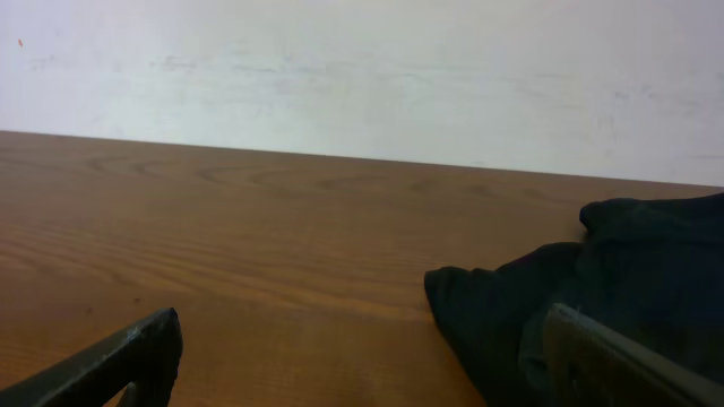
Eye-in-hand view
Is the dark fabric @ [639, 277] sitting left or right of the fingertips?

Confirmed: right.

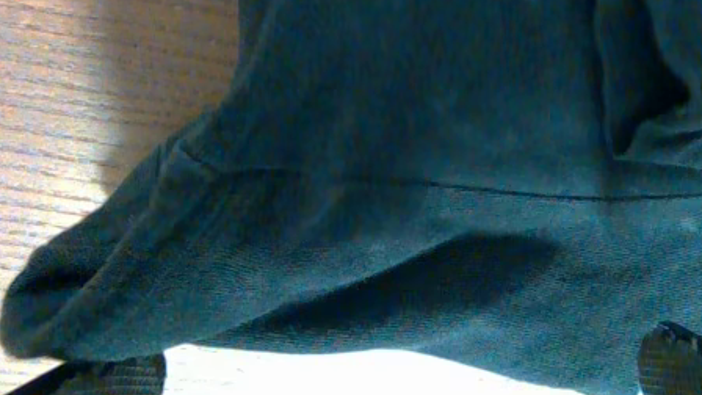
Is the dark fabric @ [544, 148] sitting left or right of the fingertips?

Confirmed: right.

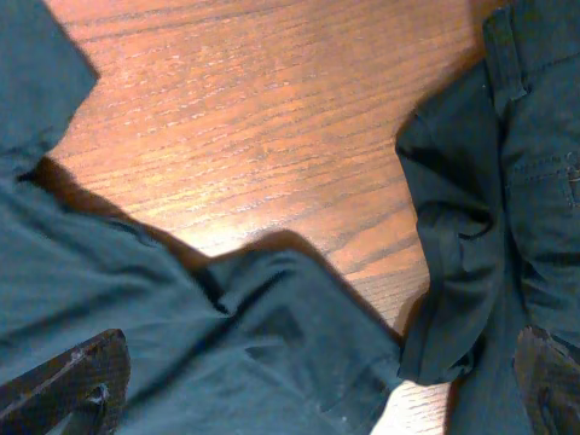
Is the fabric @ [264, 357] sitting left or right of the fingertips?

Confirmed: left.

